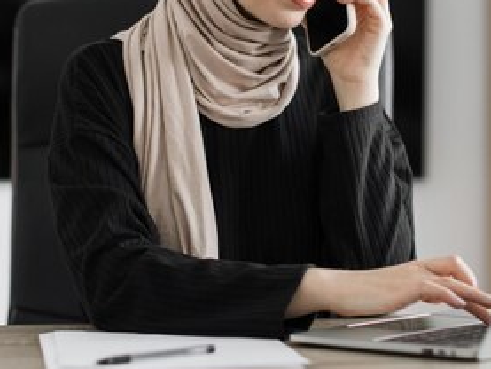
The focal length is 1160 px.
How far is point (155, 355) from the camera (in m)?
1.053
